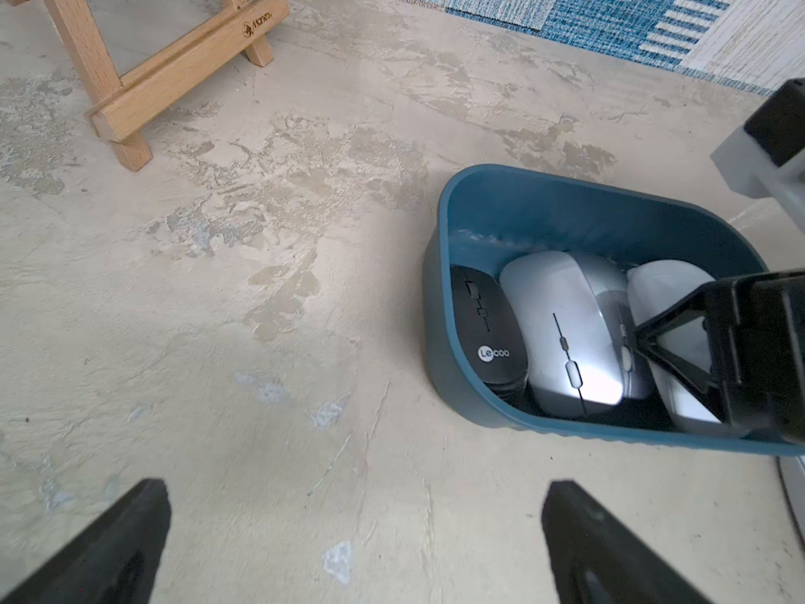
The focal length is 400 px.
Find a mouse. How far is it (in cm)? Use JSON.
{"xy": [574, 364], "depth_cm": 24.4}
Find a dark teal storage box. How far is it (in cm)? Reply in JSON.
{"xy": [507, 212], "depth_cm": 29.6}
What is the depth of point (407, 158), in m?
0.348
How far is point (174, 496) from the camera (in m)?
0.204
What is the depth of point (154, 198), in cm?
28.2
